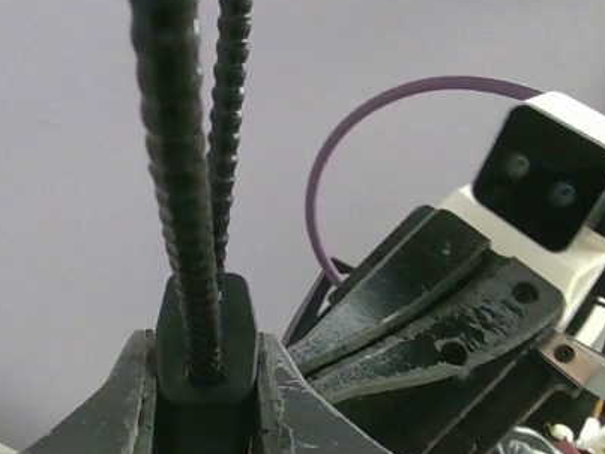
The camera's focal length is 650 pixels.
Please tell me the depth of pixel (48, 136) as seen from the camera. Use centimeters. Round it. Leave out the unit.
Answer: 77
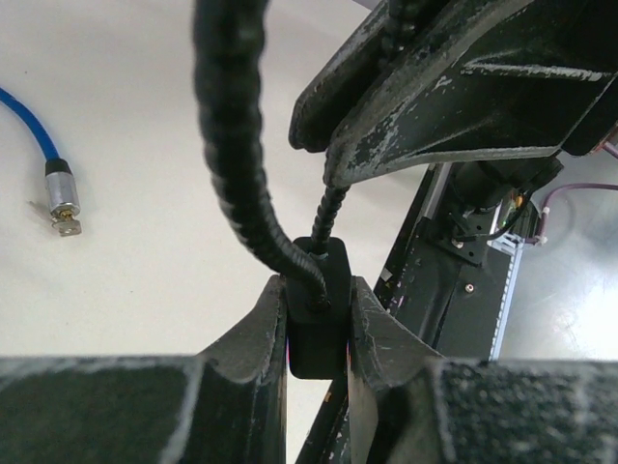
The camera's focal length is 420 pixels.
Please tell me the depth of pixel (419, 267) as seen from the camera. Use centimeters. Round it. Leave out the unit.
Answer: 46
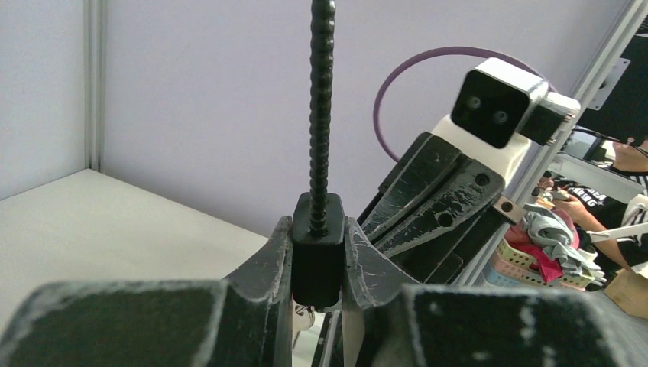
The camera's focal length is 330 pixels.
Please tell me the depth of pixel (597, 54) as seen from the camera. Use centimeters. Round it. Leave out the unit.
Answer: 59
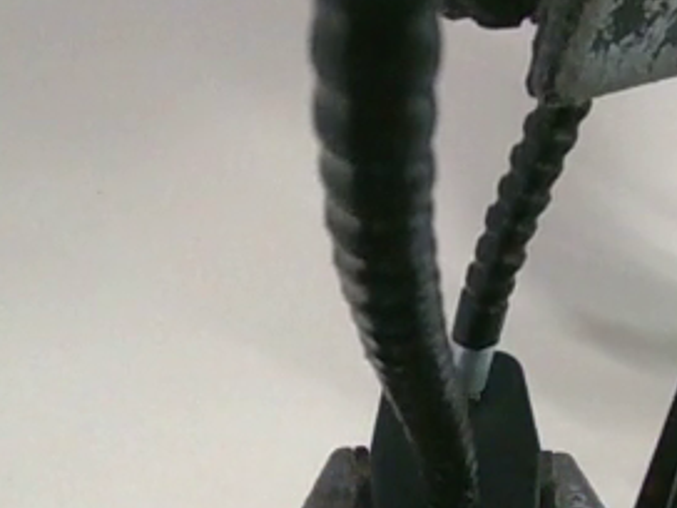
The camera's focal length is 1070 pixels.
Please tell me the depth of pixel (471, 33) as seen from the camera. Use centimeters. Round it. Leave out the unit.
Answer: 69
